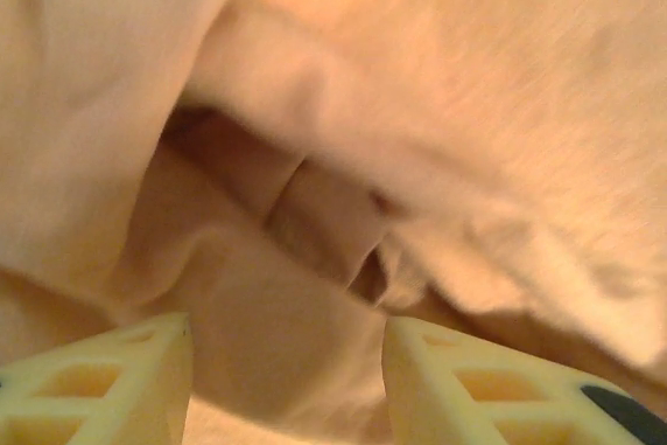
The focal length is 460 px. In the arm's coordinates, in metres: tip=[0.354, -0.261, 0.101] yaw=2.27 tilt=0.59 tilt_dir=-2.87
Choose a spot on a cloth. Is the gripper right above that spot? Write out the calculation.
Cloth: pixel (149, 106)
Going straight down, the gripper lands at: (272, 319)
Gap right in the image: about -0.028 m
Gap up in the image: about 0.046 m
Image right, in the arm's axes = (cos(yaw), sin(yaw)) = (cos(2.27), sin(2.27)) = (-0.644, 0.765)
Image up, in the arm's axes = (-sin(yaw), cos(yaw)) = (-0.765, -0.644)
Move = gap right * image right + gap up * image up = -0.028 * (-0.644, 0.765) + 0.046 * (-0.765, -0.644) = (-0.017, -0.051) m
Goal = tip + move = (0.354, -0.261) + (-0.017, -0.051) = (0.337, -0.312) m
Distance to move = sqrt((-0.017)^2 + (-0.051)^2) = 0.054 m
Lined up (within 0.02 m)? 0.054 >= 0.02, so no
